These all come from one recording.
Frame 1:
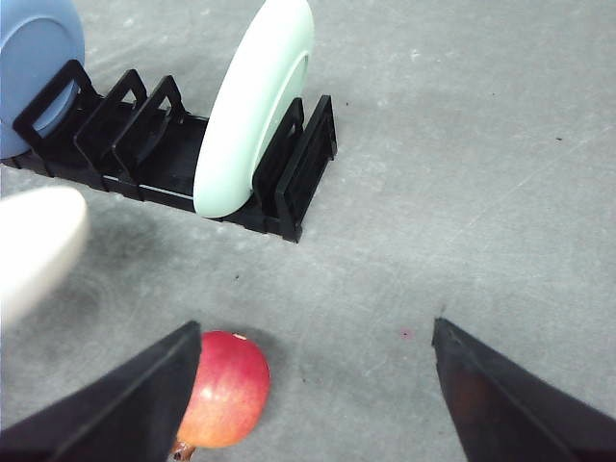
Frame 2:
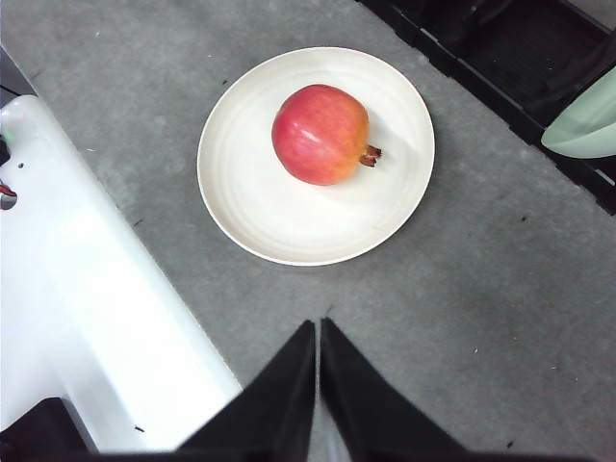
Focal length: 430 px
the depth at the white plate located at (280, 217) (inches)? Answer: 14.8 in
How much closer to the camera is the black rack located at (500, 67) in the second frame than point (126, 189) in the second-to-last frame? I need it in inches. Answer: 3.0 in
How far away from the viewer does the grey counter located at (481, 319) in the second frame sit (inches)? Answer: 13.1 in
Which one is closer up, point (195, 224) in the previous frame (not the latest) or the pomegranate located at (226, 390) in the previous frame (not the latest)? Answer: the pomegranate located at (226, 390) in the previous frame (not the latest)
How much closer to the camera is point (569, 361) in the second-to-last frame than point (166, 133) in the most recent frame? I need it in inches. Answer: 3.3 in
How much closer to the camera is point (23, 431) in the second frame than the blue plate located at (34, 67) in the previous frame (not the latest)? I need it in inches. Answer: 3.4 in
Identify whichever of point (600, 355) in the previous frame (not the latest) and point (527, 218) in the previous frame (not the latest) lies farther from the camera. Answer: point (527, 218) in the previous frame (not the latest)
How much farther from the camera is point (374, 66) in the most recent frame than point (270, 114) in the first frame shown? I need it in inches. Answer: 2.7 in
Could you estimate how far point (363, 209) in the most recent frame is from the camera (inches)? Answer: 14.5 in
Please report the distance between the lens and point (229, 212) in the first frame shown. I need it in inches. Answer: 14.5 in
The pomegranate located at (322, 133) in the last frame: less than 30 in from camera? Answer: yes
